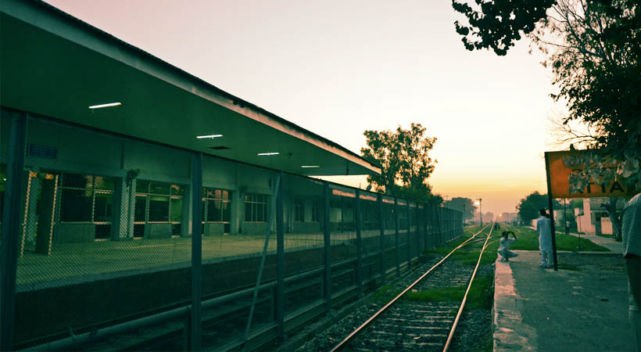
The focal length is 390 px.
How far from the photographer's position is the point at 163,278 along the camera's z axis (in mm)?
4387

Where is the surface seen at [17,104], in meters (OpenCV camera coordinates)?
(-10.92, -2.58, 14.23)

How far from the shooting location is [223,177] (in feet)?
20.4

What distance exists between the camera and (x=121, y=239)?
340cm

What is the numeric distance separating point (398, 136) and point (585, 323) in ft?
182

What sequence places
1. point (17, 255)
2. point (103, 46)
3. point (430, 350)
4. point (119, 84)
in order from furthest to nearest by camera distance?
point (119, 84), point (103, 46), point (430, 350), point (17, 255)

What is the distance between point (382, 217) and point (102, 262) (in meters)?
9.80

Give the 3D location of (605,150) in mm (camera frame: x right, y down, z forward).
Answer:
(3045, -272, 4219)

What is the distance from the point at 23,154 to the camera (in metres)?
3.09

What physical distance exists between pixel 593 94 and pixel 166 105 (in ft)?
43.0

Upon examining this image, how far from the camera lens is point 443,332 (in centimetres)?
738

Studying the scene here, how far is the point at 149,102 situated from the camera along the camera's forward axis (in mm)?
13461

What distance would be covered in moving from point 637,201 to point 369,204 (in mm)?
8516

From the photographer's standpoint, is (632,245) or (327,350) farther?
(327,350)

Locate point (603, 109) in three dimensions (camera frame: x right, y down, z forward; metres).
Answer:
(7.66, -1.79, 10.70)

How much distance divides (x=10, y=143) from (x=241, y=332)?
3790 millimetres

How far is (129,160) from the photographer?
3848mm

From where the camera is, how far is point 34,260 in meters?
3.11

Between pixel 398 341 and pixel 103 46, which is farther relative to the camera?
pixel 103 46

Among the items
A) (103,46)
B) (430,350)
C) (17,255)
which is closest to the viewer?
(17,255)

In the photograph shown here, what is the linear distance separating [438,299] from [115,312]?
8.38 m

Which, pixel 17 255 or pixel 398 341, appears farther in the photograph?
pixel 398 341

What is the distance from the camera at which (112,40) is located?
8.97m
